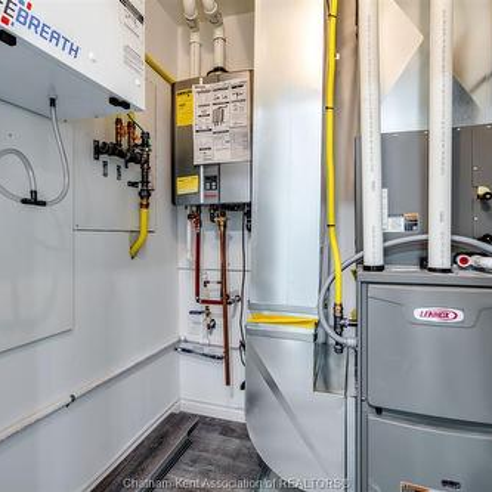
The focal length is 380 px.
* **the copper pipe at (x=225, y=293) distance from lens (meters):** 2.07
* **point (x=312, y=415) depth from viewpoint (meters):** 1.33
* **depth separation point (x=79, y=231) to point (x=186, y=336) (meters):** 0.75
